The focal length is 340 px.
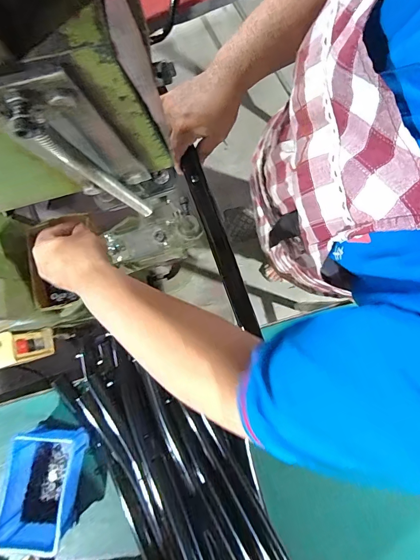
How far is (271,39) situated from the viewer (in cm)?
32.7

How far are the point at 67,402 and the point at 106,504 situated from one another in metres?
0.165

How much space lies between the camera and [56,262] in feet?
1.346

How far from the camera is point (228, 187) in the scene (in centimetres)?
140.8

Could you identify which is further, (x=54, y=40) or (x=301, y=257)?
(x=301, y=257)

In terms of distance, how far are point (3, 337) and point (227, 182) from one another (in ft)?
3.379

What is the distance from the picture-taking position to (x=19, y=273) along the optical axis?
54.8cm

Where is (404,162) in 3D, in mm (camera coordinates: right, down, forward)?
(118, -71, 183)

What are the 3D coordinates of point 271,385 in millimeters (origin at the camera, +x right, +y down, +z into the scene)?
(48, 74, 264)

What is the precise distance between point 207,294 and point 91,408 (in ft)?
2.402

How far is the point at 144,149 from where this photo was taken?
8.22 inches

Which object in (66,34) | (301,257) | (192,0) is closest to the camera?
(66,34)

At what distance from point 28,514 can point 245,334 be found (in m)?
0.518

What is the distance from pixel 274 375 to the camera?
0.265 m

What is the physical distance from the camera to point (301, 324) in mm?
292

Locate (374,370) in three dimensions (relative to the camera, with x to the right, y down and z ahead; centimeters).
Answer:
(10.2, 5.4, 21.1)

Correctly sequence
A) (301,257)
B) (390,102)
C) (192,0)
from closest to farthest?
1. (390,102)
2. (301,257)
3. (192,0)

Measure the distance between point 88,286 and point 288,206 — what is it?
249mm

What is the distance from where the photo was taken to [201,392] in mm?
309

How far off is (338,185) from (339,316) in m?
0.102

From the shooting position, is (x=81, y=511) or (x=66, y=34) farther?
(x=81, y=511)

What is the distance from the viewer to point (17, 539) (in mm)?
609

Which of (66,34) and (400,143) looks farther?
(400,143)
